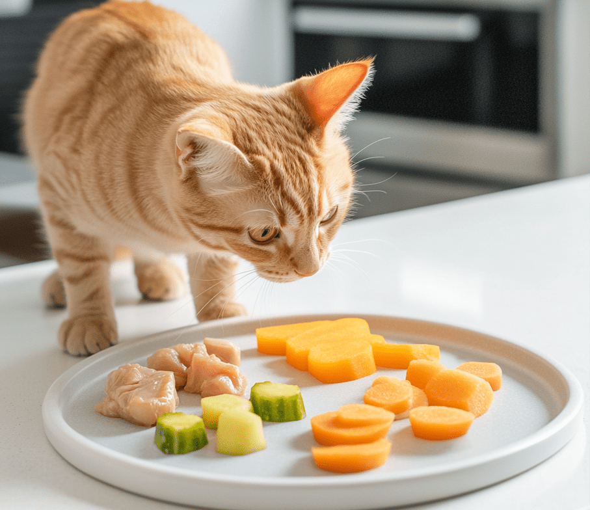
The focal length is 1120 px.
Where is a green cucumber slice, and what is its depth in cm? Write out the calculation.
Location: (277, 401)
Endpoints: (250, 394), (304, 409)
Size in pixels = sqrt((304 - 250)^2 + (409 - 394)^2) = 56 px
Real size: about 2.8 cm
Depth = focal length * real size / size in pixels = 1120 * 2.8 / 56 = 56.0 cm
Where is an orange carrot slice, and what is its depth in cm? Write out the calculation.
Location: (345, 433)
Endpoints: (311, 429), (386, 434)
Size in pixels = sqrt((386 - 311)^2 + (434 - 429)^2) = 75 px
Real size: about 3.5 cm
Depth = focal length * real size / size in pixels = 1120 * 3.5 / 75 = 52.3 cm
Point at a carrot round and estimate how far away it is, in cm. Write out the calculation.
Location: (352, 456)
Endpoints: (314, 460), (388, 453)
Size in pixels = sqrt((388 - 314)^2 + (460 - 453)^2) = 74 px
Real size: about 3.4 cm
Depth = focal length * real size / size in pixels = 1120 * 3.4 / 74 = 51.5 cm
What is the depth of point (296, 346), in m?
0.630
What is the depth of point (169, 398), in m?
0.565
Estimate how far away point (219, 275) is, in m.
0.744
